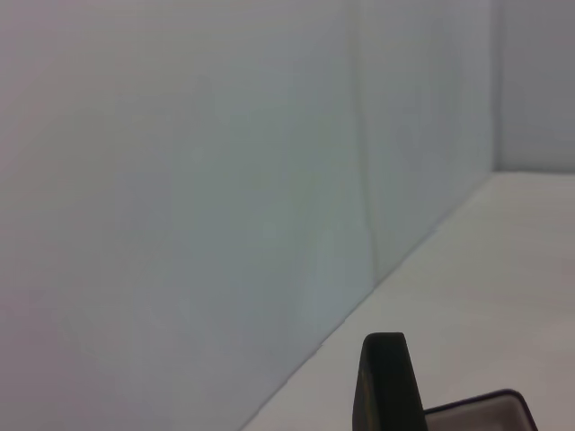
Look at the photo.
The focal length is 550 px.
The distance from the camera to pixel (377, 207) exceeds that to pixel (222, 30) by 7.6in.
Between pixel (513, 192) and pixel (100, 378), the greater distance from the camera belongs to pixel (513, 192).
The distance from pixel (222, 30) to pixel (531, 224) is 18.3in.
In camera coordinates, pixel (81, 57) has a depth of 11.6in.
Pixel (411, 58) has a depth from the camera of 22.7in.
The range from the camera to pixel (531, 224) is 25.9in.
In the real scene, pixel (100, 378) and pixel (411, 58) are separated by 17.2in, point to point.
